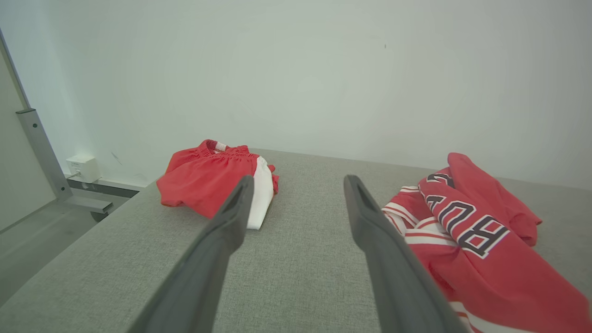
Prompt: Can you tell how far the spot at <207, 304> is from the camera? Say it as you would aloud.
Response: Six centimetres.

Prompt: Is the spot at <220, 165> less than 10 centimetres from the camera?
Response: No.

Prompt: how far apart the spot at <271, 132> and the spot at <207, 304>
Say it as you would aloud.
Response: Sixty-four centimetres.

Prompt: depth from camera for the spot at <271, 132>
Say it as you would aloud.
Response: Sixty-eight centimetres.

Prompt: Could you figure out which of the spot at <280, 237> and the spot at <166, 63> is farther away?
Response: The spot at <166, 63>.

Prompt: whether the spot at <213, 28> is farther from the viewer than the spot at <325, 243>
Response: Yes.

